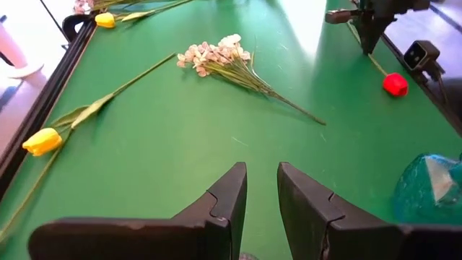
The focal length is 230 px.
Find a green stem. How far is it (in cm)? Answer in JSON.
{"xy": [56, 154], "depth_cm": 37.1}
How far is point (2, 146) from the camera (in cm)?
37.7
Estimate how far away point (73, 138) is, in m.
0.392
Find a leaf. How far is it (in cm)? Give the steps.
Location: (95, 107)
Opposite edges: (71, 126), (112, 93)
Size in pixels = √((112 - 71)² + (126 - 93)²) = 53 px
Physical size ≈ 9.3 cm
Depth = focal length × physical size / size in pixels = 230 × 9.3 / 53 = 40.4 cm
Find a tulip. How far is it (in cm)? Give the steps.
Location: (44, 141)
Opposite edges: (36, 133), (48, 151)
Size in pixels = √((48 - 36)² + (151 - 133)²) = 22 px
Physical size ≈ 3.2 cm
Depth = focal length × physical size / size in pixels = 230 × 3.2 / 22 = 33.5 cm
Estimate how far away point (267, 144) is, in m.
0.375
